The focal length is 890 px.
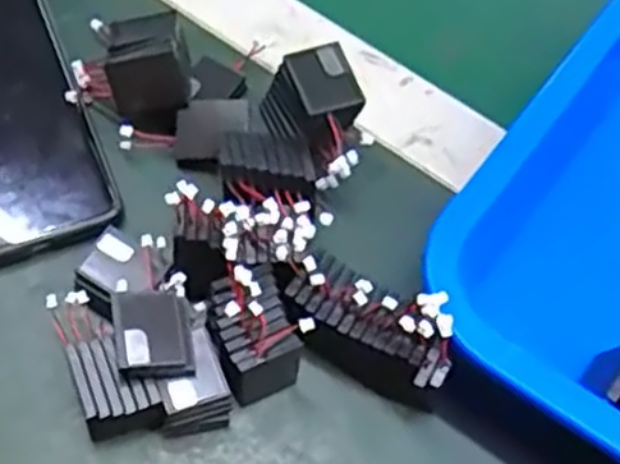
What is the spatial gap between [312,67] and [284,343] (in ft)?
0.405

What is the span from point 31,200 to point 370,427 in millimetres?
167

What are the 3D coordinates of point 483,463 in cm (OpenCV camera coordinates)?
(6.5, 8.8, 34.2)

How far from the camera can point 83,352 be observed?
322mm

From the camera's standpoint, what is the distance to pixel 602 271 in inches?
15.18

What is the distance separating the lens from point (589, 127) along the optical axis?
0.420 metres

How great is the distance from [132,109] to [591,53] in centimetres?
18.8

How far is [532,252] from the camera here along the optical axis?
1.261 ft

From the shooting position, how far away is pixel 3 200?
0.362m

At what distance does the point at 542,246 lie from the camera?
1.268 feet

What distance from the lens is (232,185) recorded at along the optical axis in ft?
1.161

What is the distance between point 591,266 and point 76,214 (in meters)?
0.212

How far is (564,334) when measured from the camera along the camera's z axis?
0.370 metres

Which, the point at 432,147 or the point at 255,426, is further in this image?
the point at 432,147

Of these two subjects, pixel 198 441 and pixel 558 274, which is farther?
pixel 558 274

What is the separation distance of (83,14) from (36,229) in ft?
0.405

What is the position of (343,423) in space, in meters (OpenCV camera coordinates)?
(0.013, 0.074, 0.345)

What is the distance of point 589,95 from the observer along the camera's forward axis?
42.8 centimetres

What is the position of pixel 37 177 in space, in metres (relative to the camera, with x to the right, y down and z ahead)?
(-0.116, -0.024, 0.371)

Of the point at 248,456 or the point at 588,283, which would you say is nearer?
the point at 248,456

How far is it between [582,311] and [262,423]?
136mm
